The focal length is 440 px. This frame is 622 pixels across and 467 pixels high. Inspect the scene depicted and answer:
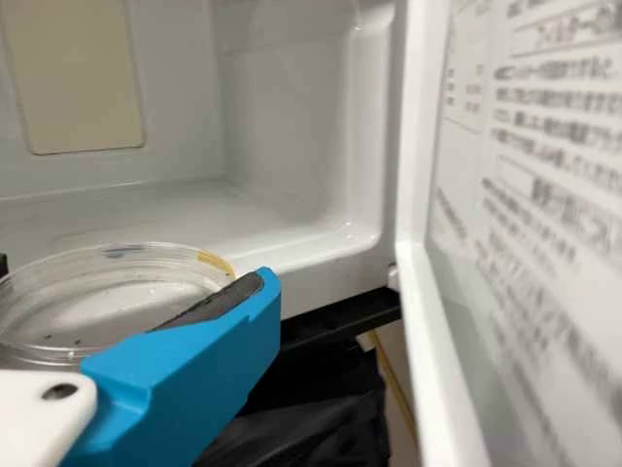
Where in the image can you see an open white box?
[293, 127]

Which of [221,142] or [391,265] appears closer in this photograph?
[391,265]

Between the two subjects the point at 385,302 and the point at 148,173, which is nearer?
the point at 385,302

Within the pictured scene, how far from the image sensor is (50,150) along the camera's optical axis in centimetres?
41.2

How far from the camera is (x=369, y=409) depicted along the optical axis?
262mm

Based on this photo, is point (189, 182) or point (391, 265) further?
point (189, 182)

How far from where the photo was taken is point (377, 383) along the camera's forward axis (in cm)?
27.7

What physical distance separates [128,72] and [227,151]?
11.7cm

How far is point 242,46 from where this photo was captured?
1.306ft

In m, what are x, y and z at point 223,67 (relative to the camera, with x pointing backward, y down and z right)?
(-0.435, -0.163, -0.087)

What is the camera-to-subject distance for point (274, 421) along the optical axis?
25.3cm

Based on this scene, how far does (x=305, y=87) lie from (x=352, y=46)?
2.44 inches

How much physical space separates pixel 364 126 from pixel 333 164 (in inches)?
1.77

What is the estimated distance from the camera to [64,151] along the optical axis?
1.368ft

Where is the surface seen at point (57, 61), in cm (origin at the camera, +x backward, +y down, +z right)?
(-39.1, -15.2, -22.4)

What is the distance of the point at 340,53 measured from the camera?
28.7 cm

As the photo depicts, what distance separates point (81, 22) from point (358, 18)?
266 millimetres

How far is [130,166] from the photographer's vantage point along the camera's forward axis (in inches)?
17.55
